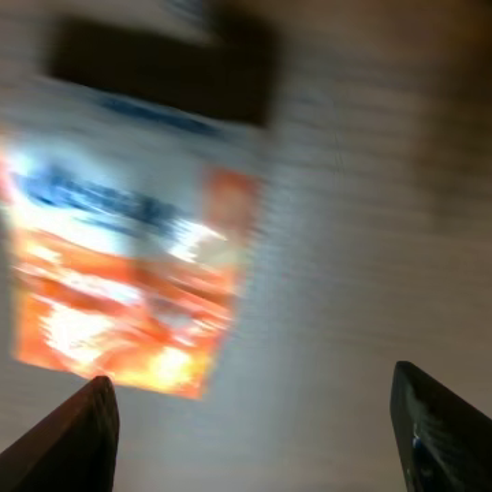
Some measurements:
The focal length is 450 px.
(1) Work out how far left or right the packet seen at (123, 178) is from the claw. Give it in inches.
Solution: left by 0.9 inches
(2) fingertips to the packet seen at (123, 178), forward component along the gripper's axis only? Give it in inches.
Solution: 0.3 inches
